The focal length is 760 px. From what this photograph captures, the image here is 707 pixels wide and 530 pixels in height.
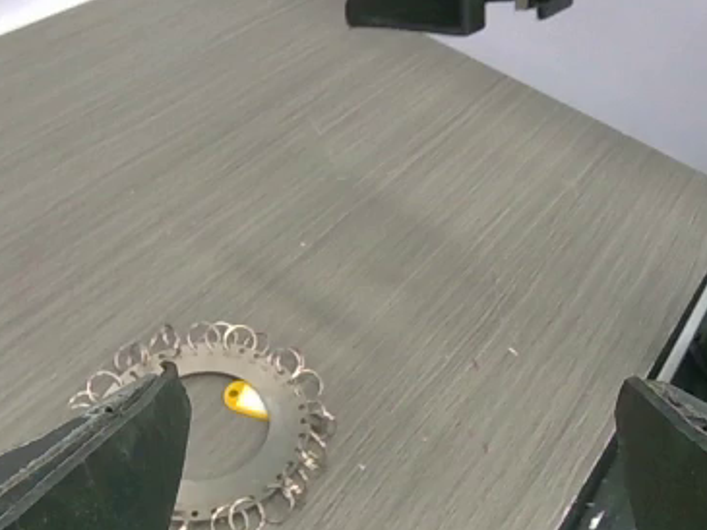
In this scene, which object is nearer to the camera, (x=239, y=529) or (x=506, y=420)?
(x=239, y=529)

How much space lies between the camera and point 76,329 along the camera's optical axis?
55.1cm

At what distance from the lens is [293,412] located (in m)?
0.52

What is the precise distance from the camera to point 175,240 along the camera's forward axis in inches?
24.52

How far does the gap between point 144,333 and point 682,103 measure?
0.59 meters

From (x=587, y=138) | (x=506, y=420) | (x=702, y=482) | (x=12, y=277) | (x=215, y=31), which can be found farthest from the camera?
(x=215, y=31)

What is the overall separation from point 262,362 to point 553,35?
519mm

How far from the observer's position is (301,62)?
82.7 cm

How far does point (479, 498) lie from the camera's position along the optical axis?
0.49 meters

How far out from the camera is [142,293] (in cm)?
58.0

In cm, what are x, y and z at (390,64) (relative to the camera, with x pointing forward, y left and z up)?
(84.6, -4.2, 21.9)

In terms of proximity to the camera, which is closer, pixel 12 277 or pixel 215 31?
pixel 12 277

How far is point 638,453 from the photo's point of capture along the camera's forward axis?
0.437 ft

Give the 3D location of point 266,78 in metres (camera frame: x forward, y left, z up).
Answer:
(0.798, 0.087, 0.190)

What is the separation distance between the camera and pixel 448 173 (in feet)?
2.37

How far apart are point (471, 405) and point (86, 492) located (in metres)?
0.46

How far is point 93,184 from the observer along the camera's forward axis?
25.91 inches

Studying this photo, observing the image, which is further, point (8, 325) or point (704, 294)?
point (704, 294)

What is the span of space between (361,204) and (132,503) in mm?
566

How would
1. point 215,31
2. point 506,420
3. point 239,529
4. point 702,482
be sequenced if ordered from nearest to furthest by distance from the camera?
1. point 702,482
2. point 239,529
3. point 506,420
4. point 215,31

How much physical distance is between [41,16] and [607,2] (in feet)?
1.93

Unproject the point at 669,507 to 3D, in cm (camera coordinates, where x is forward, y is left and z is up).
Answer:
(11.7, -5.1, -3.9)
